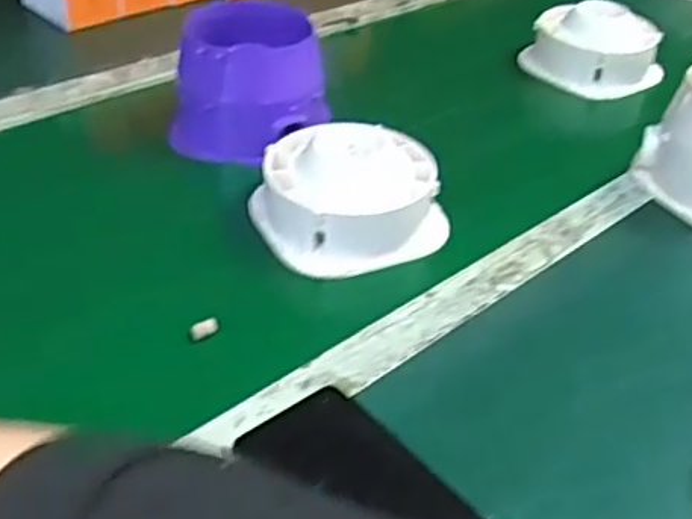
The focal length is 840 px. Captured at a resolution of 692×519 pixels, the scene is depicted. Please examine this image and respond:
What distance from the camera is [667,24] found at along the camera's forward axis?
1.164 m

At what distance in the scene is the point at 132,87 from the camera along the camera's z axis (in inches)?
31.44

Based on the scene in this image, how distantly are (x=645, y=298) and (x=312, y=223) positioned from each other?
0.832 ft

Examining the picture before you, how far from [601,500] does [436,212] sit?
25.4 centimetres

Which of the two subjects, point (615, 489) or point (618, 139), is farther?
point (618, 139)

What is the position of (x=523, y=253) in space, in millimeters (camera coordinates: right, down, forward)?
(133, -5, 624)

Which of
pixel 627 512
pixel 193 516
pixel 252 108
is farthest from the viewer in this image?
pixel 252 108

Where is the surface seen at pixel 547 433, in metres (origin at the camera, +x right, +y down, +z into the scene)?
(0.129, 0.111, 0.535)

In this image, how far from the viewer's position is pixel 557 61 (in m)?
0.869

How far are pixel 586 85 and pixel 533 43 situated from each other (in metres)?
0.078

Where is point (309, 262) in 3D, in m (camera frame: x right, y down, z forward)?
(-0.025, 0.002, 0.610)

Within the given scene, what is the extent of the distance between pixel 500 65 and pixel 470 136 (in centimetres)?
9.0

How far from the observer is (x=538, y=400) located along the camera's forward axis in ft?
1.854

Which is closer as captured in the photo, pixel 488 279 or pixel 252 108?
pixel 488 279

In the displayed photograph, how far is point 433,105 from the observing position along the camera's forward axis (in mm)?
961

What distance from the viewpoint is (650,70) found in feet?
2.905

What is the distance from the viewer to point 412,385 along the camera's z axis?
0.563m

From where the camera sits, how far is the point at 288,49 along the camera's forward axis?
2.366 ft

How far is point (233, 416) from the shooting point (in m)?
0.493

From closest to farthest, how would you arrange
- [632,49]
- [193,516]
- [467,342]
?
[193,516] < [467,342] < [632,49]

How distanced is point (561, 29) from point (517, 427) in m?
0.490

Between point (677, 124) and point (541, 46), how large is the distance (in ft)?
0.840

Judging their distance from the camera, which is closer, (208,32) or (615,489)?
(615,489)
